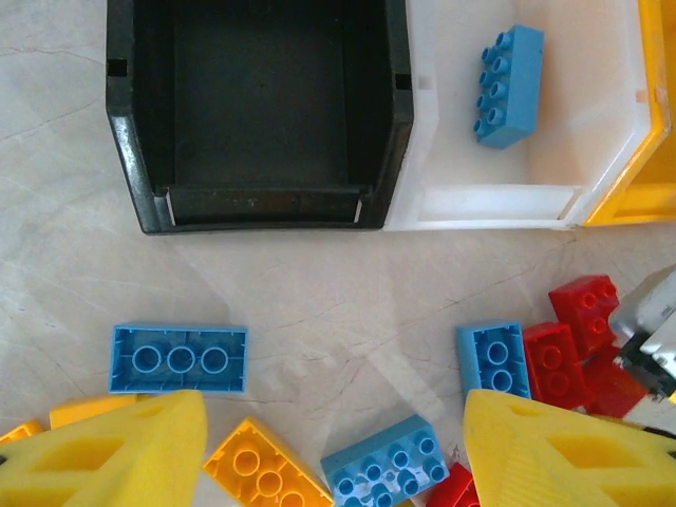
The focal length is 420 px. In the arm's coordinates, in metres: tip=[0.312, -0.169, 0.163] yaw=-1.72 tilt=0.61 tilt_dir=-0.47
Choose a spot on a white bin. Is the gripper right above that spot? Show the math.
White bin: at (498, 201)
Where the gripper would land: (278, 349)
Gap right in the image ≈ 0.113 m
Gap up in the image ≈ 0.079 m
Image right, in the arm's axes = (cos(yaw), sin(yaw)) = (cos(-1.72), sin(-1.72)) = (-0.149, -0.989)
Image up, in the arm's axes = (-sin(yaw), cos(yaw)) = (0.989, -0.149)
Move = gap right × image right + gap up × image up = 0.113 × (-0.149, -0.989) + 0.079 × (0.989, -0.149) = (0.061, -0.124) m
Goal = tip + move = (0.312, -0.169) + (0.061, -0.124) = (0.373, -0.293) m
Distance to move = √(0.061² + (-0.124)²) = 0.138 m
Lined up (within 0.02 m)? 0.138 ≥ 0.02, so no
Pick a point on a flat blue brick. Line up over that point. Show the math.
Flat blue brick: at (180, 360)
Where the gripper would land: (278, 349)
Gap right in the image ≈ -0.051 m
Gap up in the image ≈ -0.003 m
Image right, in the arm's axes = (cos(yaw), sin(yaw)) = (cos(-1.72), sin(-1.72)) = (-0.149, -0.989)
Image up, in the arm's axes = (-sin(yaw), cos(yaw)) = (0.989, -0.149)
Move = gap right × image right + gap up × image up = -0.051 × (-0.149, -0.989) + (-0.003) × (0.989, -0.149) = (0.005, 0.051) m
Goal = tip + move = (0.312, -0.169) + (0.005, 0.051) = (0.317, -0.118) m
Distance to move = √(0.005² + 0.051²) = 0.051 m
Lined up to begin with (within 0.02 m)? 0.051 ≥ 0.02, so no
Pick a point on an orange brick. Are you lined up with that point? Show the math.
Orange brick: at (262, 472)
Where the gripper would land: (278, 349)
Gap right in the image ≈ -0.010 m
Gap up in the image ≈ -0.058 m
Image right, in the arm's axes = (cos(yaw), sin(yaw)) = (cos(-1.72), sin(-1.72)) = (-0.149, -0.989)
Image up, in the arm's axes = (-sin(yaw), cos(yaw)) = (0.989, -0.149)
Move = gap right × image right + gap up × image up = -0.010 × (-0.149, -0.989) + (-0.058) × (0.989, -0.149) = (-0.056, 0.019) m
Goal = tip + move = (0.312, -0.169) + (-0.056, 0.019) = (0.256, -0.150) m
Distance to move = √((-0.056)² + 0.019²) = 0.059 m
Lined up (within 0.02 m)? 0.059 ≥ 0.02, so no
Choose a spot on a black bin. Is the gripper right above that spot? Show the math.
Black bin: at (259, 201)
Where the gripper would land: (278, 349)
Gap right in the image ≈ -0.014 m
Gap up in the image ≈ 0.074 m
Image right, in the arm's axes = (cos(yaw), sin(yaw)) = (cos(-1.72), sin(-1.72)) = (-0.149, -0.989)
Image up, in the arm's axes = (-sin(yaw), cos(yaw)) = (0.989, -0.149)
Move = gap right × image right + gap up × image up = -0.014 × (-0.149, -0.989) + 0.074 × (0.989, -0.149) = (0.075, 0.003) m
Goal = tip + move = (0.312, -0.169) + (0.075, 0.003) = (0.387, -0.166) m
Distance to move = √(0.075² + 0.003²) = 0.075 m
Lined up (within 0.02 m)? 0.075 ≥ 0.02, so no
